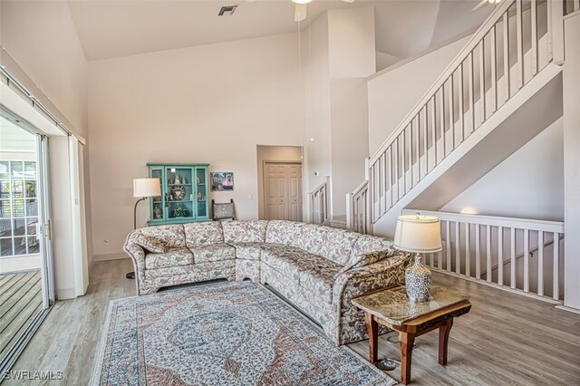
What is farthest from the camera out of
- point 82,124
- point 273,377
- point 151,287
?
point 82,124

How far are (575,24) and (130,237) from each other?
547 cm

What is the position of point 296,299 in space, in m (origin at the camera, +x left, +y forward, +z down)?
(-0.07, 3.35, 1.13)

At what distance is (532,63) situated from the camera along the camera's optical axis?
10.7ft

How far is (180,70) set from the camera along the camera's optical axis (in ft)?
21.5

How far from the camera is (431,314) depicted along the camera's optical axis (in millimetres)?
2141

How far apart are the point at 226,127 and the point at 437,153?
4.49 metres

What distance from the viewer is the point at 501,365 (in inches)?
90.3

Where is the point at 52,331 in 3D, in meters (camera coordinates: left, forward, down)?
(2.29, 3.04, 1.33)

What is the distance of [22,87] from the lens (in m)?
2.26

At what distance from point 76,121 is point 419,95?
5.64 metres

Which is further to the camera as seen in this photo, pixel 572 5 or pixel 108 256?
pixel 108 256

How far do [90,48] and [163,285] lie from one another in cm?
420

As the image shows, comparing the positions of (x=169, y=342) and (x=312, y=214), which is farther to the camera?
(x=312, y=214)

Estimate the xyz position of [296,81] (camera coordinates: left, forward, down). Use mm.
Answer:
(-165, 7691, -2720)

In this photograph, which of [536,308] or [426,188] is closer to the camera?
[536,308]

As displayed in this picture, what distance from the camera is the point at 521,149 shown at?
4391 millimetres

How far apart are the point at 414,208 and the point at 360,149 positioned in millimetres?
2622

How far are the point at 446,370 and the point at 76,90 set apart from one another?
558 cm

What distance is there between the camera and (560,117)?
155 inches

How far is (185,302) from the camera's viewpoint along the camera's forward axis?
3672mm

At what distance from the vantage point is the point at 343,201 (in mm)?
6996

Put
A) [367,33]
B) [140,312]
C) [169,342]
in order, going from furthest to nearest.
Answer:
[367,33] → [140,312] → [169,342]
